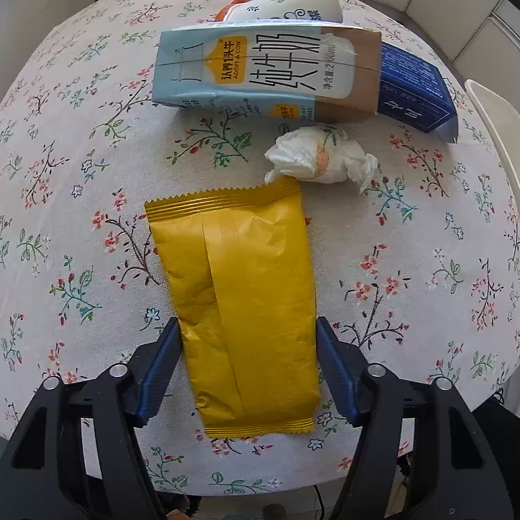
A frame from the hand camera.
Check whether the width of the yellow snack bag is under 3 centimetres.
Nope.
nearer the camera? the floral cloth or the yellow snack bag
The yellow snack bag.
